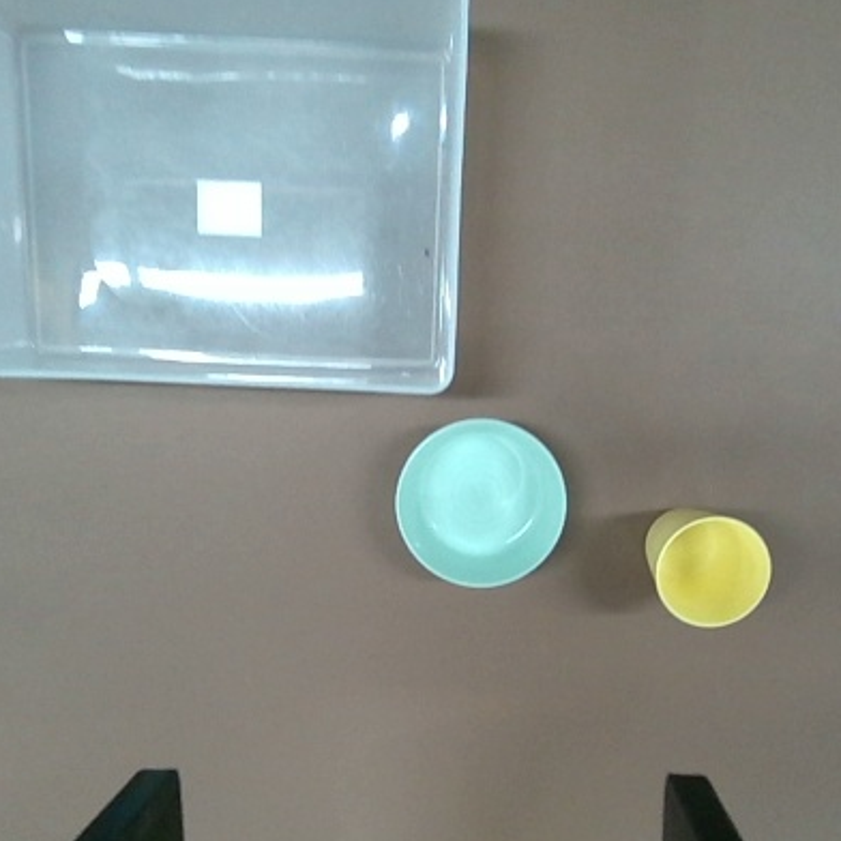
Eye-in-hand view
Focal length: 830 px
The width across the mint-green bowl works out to 123 millimetres.
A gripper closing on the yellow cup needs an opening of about 83 millimetres.
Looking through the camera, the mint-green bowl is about 626 millimetres away.
